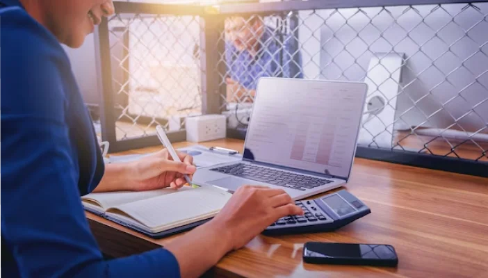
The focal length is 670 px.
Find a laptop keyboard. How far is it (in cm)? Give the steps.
Position in the image: (272, 176)
Edge pixels: (210, 169), (331, 181)
Span in the image = √((331 - 210)² + (181 - 169)²) = 122 px
True span ≈ 26.7 cm
Distance from the camera = focal length × true span / span in the image = 670 × 26.7 / 122 = 146.6 cm
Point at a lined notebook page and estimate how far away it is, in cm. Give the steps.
Position in the image: (177, 206)
Edge pixels: (116, 208), (230, 197)
Span in the image = √((230 - 116)² + (208 - 197)²) = 115 px
True span ≈ 21.1 cm
Distance from the camera = focal length × true span / span in the image = 670 × 21.1 / 115 = 122.9 cm
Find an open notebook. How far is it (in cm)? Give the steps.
Position in the image: (158, 208)
Edge pixels: (85, 208), (223, 206)
Span in the image = √((223 - 85)² + (208 - 206)²) = 138 px
True span ≈ 25.5 cm
Distance from the camera = focal length × true span / span in the image = 670 × 25.5 / 138 = 123.8 cm
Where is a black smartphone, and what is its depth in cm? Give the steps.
Position in the image: (350, 254)
Edge pixels: (303, 252), (397, 256)
Span in the image = √((397 - 303)² + (256 - 252)²) = 94 px
True span ≈ 14.9 cm
Distance from the camera = focal length × true span / span in the image = 670 × 14.9 / 94 = 106.2 cm
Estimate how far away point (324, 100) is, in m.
1.527
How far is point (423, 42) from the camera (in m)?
1.597
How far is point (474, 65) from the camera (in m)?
1.532
